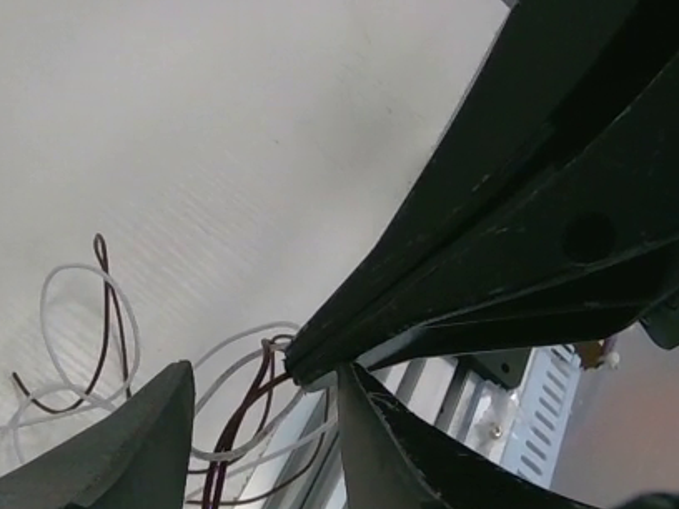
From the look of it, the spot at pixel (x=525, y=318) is fifteen centimetres from the camera.
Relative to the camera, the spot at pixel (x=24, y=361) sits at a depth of twenty-seven centimetres.
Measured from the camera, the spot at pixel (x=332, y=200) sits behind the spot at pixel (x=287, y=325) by five centimetres.
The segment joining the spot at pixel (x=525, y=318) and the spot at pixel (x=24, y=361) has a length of twenty-one centimetres.
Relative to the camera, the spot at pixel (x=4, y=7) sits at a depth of thirty-three centimetres.
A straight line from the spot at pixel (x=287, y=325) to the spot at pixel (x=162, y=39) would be eighteen centimetres long.
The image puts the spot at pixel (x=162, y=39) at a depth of thirty-eight centimetres.
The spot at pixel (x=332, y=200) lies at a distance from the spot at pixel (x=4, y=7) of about twenty-one centimetres.
